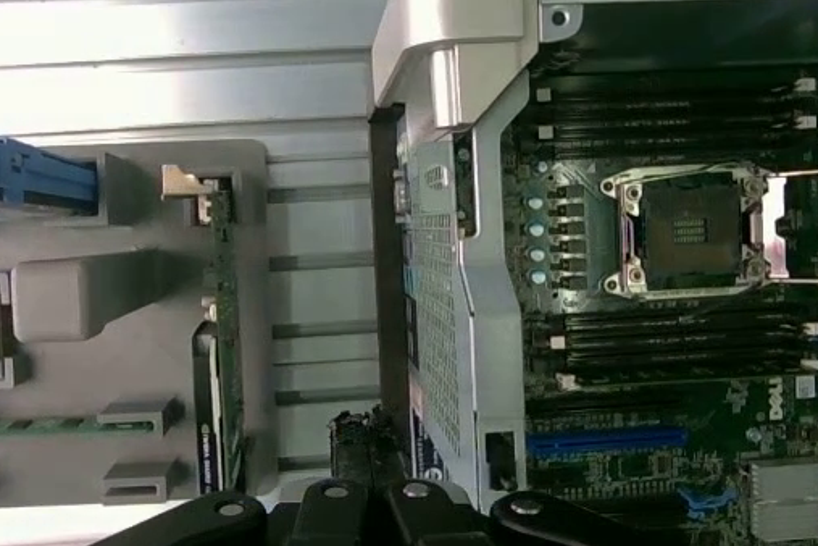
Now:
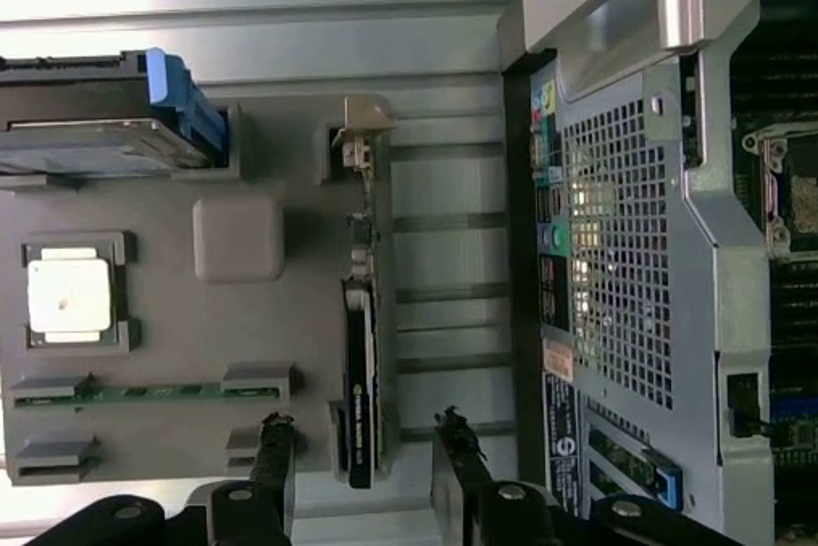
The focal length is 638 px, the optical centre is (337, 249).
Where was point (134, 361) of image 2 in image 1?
[20, 394]
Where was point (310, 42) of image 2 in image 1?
[190, 90]
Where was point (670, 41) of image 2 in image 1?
[439, 121]
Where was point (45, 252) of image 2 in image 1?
out of view
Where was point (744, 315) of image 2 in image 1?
[499, 378]
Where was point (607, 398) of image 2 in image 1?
[435, 439]
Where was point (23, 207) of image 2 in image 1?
out of view
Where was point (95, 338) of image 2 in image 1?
out of view
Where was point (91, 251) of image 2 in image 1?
out of view
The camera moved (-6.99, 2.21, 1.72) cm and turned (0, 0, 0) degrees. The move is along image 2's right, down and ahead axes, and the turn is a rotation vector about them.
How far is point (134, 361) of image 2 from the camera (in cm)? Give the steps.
Same point in image 1: (20, 394)
Lens distortion: small
Corrected for the turn = (20, 394) rotated by (0, 0, 0) degrees = (20, 394)
Parallax in x = 20 - 134 = -114 px
Pixels from centre = 20 - 337 = -317 px
Depth = (focal length · move right - pixels from centre · move ahead) / parallax = (638 · (-6.99) - (-317) · 1.72) / (-114) = (-4459.62 - (-545.24)) / (-114) = -3914.38 / (-114) = 34.3 cm
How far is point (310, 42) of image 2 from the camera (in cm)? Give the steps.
Same point in image 1: (190, 90)
Lens distortion: small
Corrected for the turn = (190, 90) rotated by (0, 0, 0) degrees = (190, 90)
Parallax in x = 190 - 310 = -120 px
Pixels from centre = 190 - 337 = -147 px
Depth = (focal length · move right - pixels from centre · move ahead) / parallax = (638 · (-6.99) - (-147) · 1.72) / (-120) = (-4459.62 - (-252.84)) / (-120) = -4206.78 / (-120) = 35.1 cm
